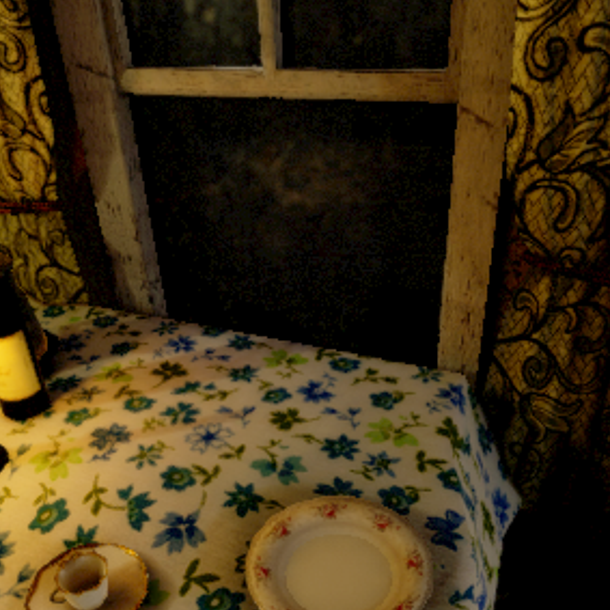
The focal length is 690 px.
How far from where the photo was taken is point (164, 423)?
1459mm

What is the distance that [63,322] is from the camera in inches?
73.5

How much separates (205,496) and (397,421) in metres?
0.43

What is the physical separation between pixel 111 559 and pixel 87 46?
4.01 ft

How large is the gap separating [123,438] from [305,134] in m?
0.82

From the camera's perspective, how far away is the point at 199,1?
1.63m

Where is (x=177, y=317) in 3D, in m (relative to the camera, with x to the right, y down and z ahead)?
(-0.40, 0.05, 2.12)

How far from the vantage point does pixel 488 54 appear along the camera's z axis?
1.39m

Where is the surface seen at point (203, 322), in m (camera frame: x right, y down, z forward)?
(-0.31, 0.06, 2.09)

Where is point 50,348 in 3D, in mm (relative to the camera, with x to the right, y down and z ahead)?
(-642, 113, 1693)

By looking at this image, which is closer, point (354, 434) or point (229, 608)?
point (229, 608)

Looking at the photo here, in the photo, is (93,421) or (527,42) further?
(93,421)

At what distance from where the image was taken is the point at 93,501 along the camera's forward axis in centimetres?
126

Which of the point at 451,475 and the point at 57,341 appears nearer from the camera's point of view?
the point at 451,475

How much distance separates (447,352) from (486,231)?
1.12ft

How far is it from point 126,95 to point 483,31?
903 mm

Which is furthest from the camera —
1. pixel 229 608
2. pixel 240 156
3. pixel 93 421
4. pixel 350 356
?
pixel 240 156

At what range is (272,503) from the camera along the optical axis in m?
1.24

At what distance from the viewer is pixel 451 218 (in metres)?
1.58

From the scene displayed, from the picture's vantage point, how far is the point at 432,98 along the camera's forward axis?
150cm

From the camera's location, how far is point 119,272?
2005 mm

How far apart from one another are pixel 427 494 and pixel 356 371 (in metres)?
0.42

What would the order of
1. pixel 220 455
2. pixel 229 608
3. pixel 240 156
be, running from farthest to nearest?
pixel 240 156 > pixel 220 455 > pixel 229 608
